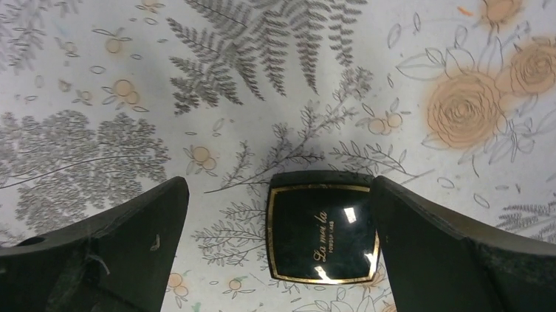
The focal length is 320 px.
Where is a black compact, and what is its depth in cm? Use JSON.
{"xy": [322, 234], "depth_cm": 18.1}
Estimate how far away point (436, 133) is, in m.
0.18
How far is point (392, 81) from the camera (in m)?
0.18
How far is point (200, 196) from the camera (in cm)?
20.2
